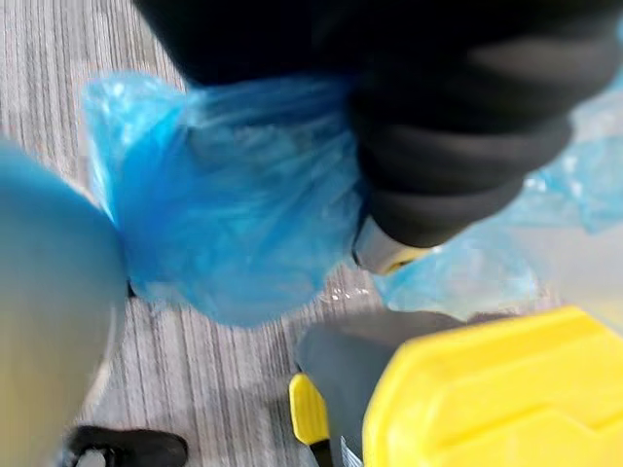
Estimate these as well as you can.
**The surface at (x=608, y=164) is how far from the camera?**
109 mm.

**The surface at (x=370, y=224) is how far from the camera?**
85 mm.

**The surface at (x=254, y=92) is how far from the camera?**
72 mm.

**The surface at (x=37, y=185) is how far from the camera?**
87 mm.

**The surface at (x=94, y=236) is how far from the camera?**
99 mm.

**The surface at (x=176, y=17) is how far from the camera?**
60 mm.

